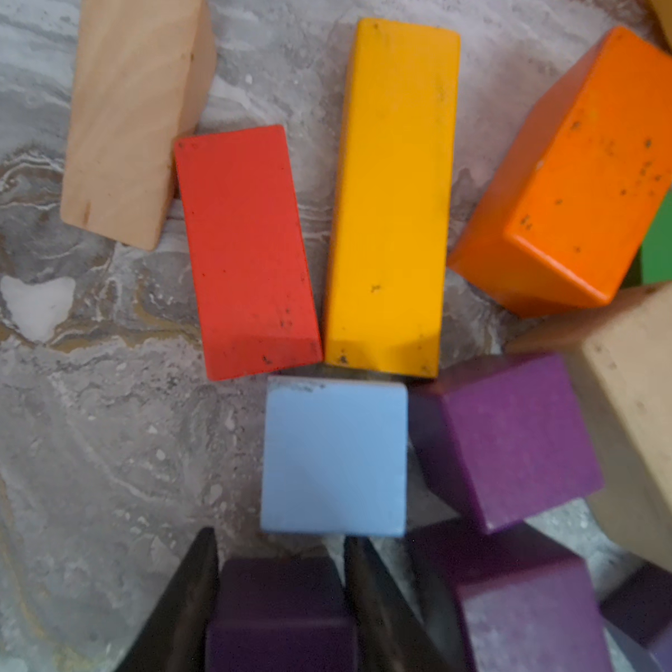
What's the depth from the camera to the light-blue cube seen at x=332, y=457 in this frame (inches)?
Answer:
3.1
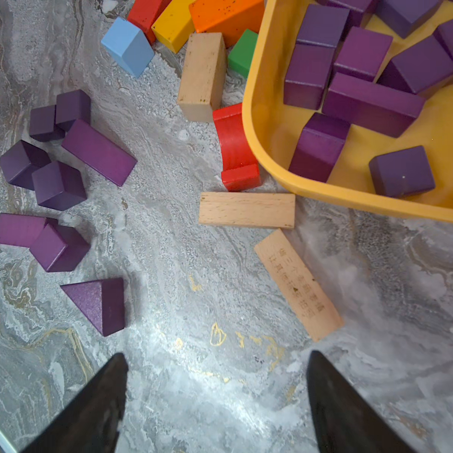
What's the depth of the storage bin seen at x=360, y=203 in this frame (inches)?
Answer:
5.2
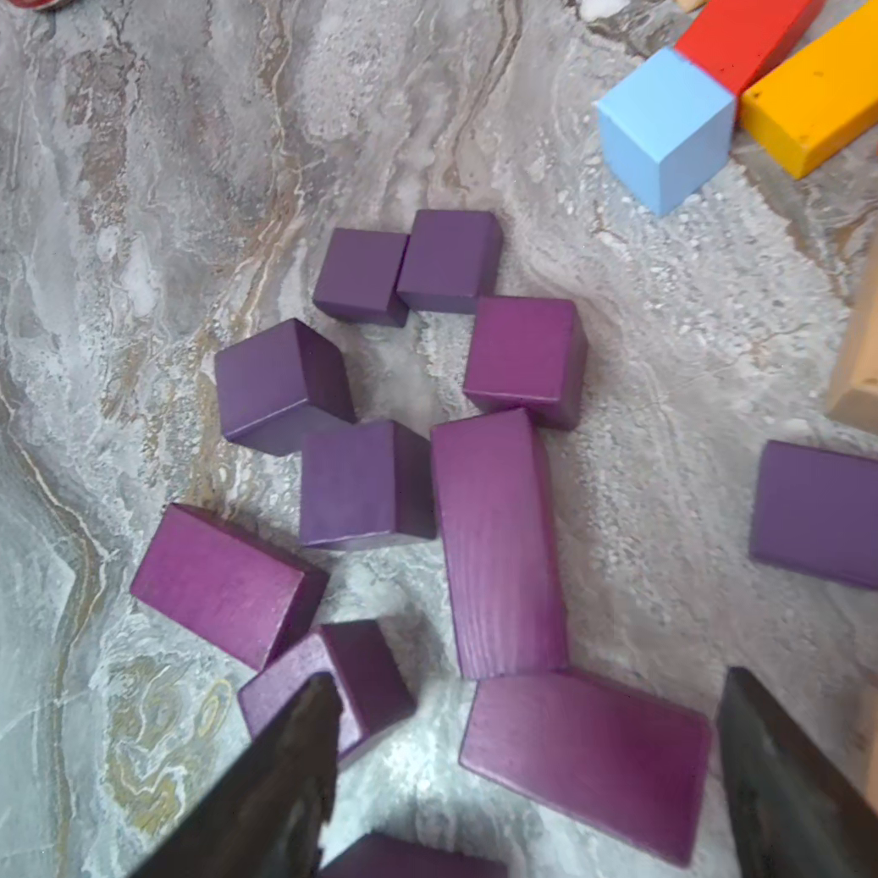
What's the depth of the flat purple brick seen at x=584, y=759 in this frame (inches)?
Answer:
5.6
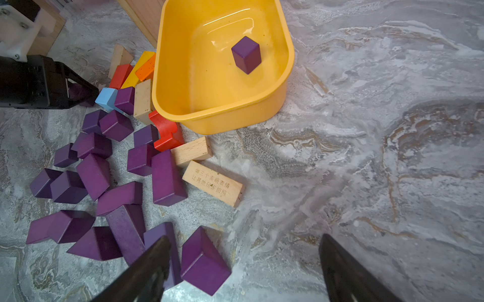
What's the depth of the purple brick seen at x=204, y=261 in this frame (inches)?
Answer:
6.3
